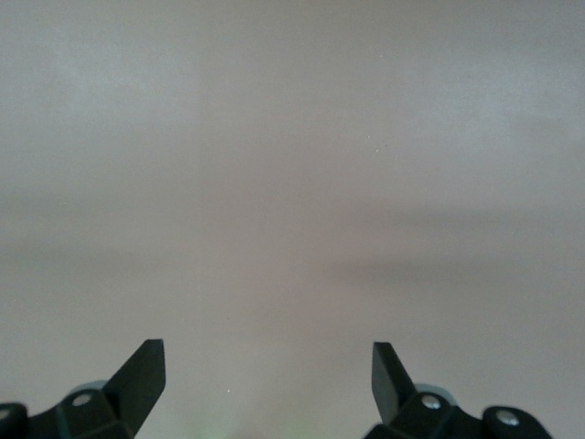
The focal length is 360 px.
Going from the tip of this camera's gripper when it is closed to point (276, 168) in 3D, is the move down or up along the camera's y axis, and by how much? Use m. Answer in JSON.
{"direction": "up", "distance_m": 0.137}

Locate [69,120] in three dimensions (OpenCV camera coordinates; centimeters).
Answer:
(-32.2, -14.4, 50.2)

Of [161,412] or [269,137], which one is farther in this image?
[161,412]

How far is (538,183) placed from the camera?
1.774ft

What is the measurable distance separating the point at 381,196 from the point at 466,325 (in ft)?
0.88

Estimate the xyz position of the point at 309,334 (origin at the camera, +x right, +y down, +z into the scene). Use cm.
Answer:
(2.4, 18.9, 58.9)

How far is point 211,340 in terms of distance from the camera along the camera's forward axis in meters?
0.59

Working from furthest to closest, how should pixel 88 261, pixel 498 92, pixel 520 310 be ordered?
1. pixel 520 310
2. pixel 88 261
3. pixel 498 92

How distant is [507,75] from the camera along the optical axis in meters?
0.50

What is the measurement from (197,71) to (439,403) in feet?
1.65

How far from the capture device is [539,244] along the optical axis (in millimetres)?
562

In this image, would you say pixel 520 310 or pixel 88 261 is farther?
pixel 520 310

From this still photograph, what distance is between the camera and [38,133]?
505 mm

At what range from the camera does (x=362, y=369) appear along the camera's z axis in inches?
23.87

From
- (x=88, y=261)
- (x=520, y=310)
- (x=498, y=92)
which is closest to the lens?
(x=498, y=92)

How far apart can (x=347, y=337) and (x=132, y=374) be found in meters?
0.51

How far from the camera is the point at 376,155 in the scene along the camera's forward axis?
525 millimetres

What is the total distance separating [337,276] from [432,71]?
1.097 ft

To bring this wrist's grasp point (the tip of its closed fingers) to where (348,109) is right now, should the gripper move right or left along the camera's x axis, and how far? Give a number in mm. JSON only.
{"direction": "right", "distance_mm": 89}

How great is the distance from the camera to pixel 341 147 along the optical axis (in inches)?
20.55

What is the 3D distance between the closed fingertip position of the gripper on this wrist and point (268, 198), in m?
0.39

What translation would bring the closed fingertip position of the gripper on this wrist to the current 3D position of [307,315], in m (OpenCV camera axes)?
(0.032, 0.095, 0.417)

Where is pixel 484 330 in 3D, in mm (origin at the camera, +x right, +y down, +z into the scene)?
(322, 186, 594)

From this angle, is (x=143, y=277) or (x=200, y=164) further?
(x=143, y=277)

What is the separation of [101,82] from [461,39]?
508mm

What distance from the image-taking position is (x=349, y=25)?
48.4 centimetres

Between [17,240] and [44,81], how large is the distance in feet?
0.80
